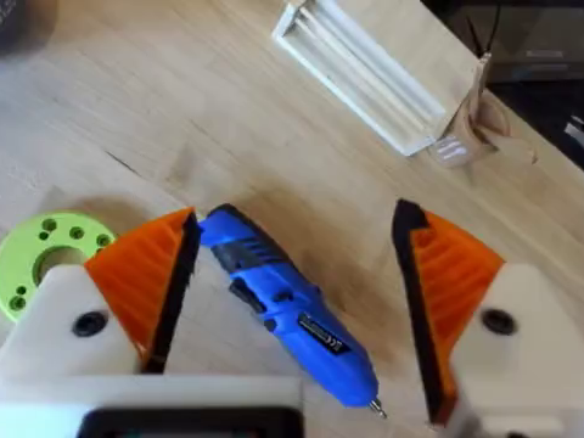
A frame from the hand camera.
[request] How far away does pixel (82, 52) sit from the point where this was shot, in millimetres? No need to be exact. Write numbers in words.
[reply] three hundred eighty-six millimetres
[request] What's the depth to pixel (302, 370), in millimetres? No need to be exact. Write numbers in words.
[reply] three hundred eighty-seven millimetres
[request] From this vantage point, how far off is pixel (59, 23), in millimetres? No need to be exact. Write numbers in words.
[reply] three hundred eighty-five millimetres
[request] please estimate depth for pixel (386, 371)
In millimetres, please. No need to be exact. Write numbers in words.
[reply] four hundred sixteen millimetres
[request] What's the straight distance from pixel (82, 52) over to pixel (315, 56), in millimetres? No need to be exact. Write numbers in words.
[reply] two hundred twenty-one millimetres
